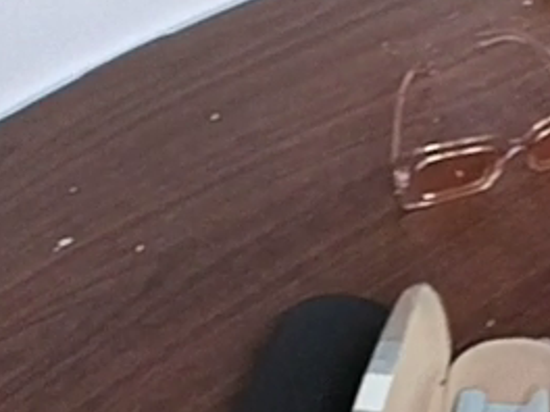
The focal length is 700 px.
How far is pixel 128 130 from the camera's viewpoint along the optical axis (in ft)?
1.67

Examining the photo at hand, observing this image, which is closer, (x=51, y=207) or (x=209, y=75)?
(x=51, y=207)

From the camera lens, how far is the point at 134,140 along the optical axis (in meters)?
0.50

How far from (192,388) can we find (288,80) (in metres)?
0.26

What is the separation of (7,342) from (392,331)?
240 millimetres

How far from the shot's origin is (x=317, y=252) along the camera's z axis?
0.40m

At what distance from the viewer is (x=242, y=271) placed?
0.40 metres

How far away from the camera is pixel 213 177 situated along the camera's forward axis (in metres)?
0.46

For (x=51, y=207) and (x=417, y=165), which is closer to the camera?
(x=417, y=165)

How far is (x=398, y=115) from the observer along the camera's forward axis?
47.0cm

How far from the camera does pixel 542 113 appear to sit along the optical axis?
0.45 meters

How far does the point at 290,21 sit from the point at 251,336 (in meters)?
0.31

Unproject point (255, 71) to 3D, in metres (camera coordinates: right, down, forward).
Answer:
(-0.016, -0.102, 0.532)

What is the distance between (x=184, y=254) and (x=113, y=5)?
0.28 meters

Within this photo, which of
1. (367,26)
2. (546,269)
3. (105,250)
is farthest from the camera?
(367,26)

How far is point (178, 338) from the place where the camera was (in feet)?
1.22

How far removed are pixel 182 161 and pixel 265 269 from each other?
0.382 ft

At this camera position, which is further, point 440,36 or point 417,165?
point 440,36

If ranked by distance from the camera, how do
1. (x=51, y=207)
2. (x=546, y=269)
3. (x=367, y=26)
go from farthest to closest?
(x=367, y=26) → (x=51, y=207) → (x=546, y=269)

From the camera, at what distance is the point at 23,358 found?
1.251 ft

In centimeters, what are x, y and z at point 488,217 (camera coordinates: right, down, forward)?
(12.4, 0.5, 39.5)

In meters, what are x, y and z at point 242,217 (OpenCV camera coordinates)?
(-0.020, 0.007, 0.427)

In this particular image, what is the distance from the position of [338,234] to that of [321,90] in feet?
0.46
